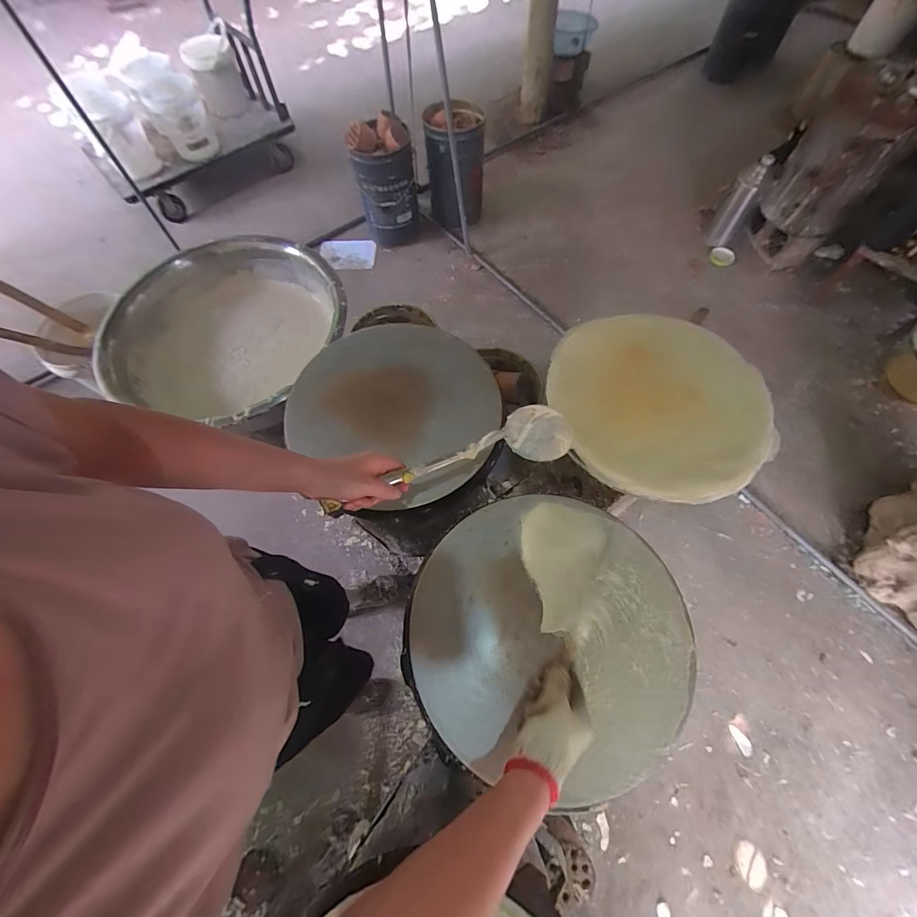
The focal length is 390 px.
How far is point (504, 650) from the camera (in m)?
0.536
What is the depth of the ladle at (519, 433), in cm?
52.5
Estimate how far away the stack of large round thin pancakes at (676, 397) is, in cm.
70.4
